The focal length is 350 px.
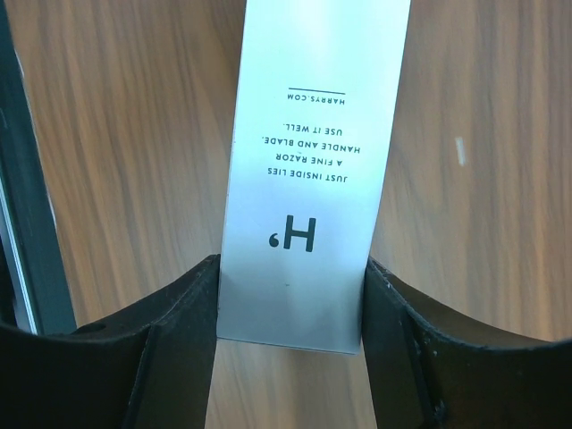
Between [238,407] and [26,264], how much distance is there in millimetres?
133

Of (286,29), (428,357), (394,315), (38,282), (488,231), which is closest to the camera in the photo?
(428,357)

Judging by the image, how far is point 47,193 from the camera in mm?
165

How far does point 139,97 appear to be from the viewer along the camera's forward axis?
15.8 cm

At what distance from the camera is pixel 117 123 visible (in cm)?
16.0

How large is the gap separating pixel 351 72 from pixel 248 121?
1.45 inches

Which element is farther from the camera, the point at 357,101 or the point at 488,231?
the point at 488,231

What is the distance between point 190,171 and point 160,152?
1.6cm

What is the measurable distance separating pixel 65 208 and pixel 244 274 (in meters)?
0.103

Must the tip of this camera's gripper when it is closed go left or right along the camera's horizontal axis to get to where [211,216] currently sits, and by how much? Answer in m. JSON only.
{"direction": "left", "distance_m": 0.037}

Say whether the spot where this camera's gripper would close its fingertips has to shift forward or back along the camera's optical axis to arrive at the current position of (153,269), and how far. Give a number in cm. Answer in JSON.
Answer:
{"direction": "forward", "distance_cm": 2.0}

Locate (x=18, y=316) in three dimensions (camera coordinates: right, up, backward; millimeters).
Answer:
(-142, -50, -180)

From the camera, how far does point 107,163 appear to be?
0.162 m

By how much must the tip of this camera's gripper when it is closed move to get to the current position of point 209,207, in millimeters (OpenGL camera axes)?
(-38, 24, -14)

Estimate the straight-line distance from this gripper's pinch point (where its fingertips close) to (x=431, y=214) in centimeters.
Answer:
6.9

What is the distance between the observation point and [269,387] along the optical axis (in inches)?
6.93

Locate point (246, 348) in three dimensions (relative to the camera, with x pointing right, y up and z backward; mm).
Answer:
(-23, -63, -173)

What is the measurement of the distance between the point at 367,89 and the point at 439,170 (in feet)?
0.209

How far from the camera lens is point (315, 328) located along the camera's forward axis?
12.9 centimetres

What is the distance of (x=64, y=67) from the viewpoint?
0.514ft

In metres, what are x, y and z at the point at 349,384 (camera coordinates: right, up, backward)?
(0.028, -0.082, -0.174)

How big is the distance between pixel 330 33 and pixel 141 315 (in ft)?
0.326

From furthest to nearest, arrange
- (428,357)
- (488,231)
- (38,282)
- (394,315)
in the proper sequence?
(38,282) → (488,231) → (394,315) → (428,357)

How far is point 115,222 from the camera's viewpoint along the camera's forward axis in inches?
6.54

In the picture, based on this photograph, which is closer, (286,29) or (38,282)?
(286,29)

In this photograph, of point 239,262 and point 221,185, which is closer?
point 239,262

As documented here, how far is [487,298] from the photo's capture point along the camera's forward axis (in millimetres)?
166
